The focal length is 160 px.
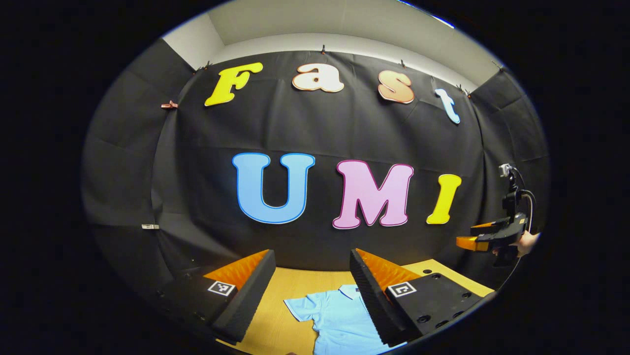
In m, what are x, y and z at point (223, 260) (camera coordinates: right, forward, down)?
(-0.481, 0.631, 0.479)

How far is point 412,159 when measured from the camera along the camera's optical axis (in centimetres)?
61.3

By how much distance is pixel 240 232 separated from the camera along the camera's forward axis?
0.625m

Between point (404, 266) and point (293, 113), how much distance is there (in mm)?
1055

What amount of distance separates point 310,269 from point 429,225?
0.680 metres

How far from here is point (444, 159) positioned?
0.615 m

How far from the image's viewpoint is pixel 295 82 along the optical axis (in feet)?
1.970

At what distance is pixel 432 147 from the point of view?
0.614 metres

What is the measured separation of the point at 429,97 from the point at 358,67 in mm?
472

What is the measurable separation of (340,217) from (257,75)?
873 millimetres

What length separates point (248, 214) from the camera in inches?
23.72

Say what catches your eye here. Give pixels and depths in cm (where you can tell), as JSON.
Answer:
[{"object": "wooden worktop", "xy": [290, 283], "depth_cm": 57.8}, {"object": "light blue shirt", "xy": [339, 317]}]

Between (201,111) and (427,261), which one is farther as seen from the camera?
(427,261)

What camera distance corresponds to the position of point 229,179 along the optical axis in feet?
1.958

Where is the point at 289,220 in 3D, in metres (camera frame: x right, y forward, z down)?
(-0.097, 0.608, 0.180)

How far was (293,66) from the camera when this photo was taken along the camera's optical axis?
1.963 ft
